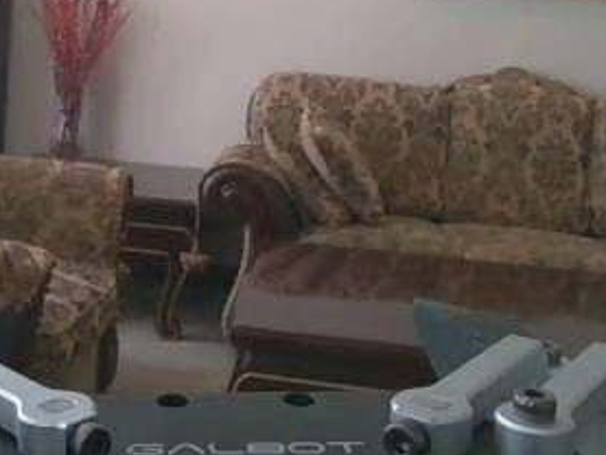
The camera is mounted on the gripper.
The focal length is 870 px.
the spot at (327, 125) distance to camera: 291.7cm.
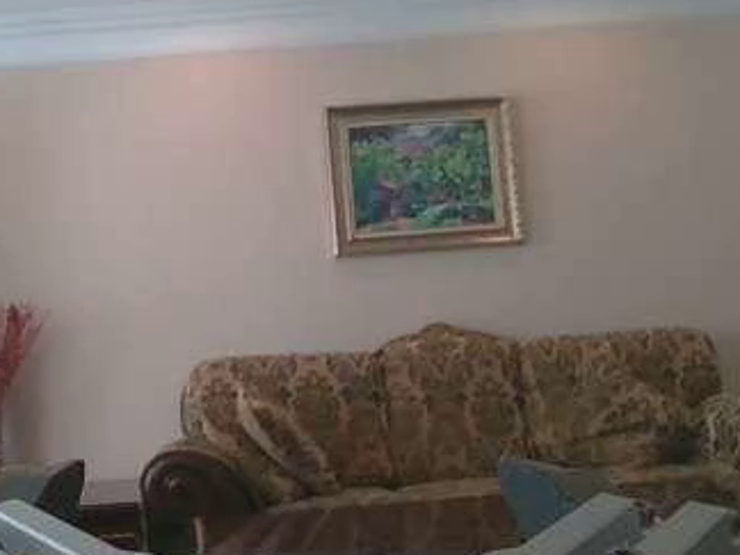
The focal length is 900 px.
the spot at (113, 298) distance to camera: 357.1cm.
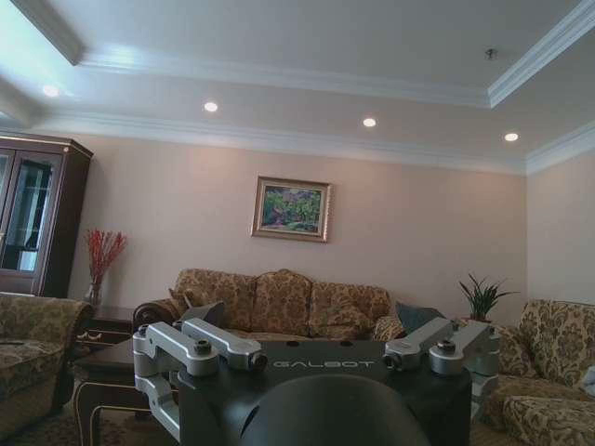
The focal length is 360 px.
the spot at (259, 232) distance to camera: 371.2cm.
